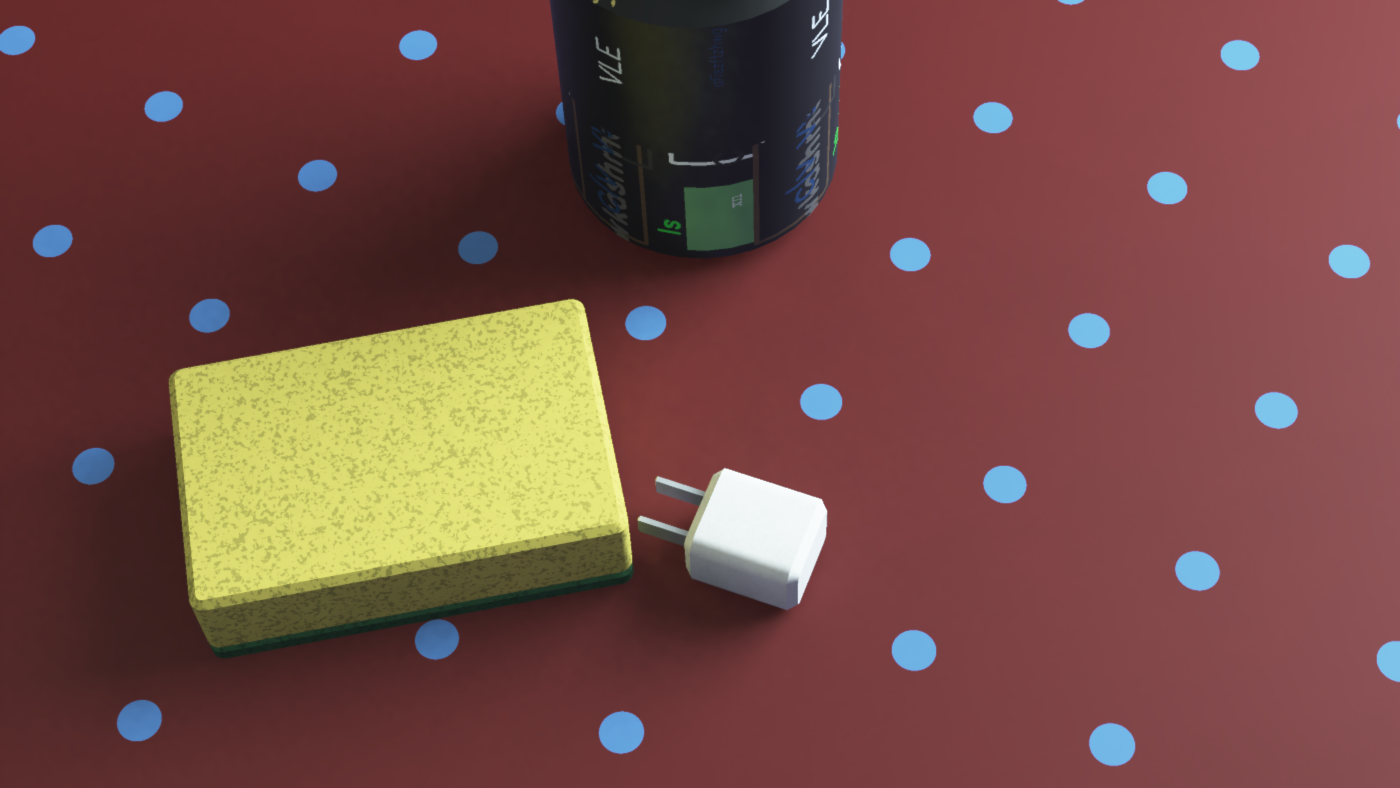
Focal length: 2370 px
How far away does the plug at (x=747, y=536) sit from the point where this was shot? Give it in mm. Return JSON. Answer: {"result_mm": 616}
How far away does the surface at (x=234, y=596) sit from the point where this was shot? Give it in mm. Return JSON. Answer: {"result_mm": 600}
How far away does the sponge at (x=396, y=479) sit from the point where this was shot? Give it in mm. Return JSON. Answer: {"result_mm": 615}
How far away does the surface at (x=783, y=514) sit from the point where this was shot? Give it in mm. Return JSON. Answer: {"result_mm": 619}
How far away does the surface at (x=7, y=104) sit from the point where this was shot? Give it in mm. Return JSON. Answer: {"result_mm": 724}
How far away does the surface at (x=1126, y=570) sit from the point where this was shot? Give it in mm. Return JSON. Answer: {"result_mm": 631}
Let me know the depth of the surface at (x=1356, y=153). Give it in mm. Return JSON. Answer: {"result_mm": 700}
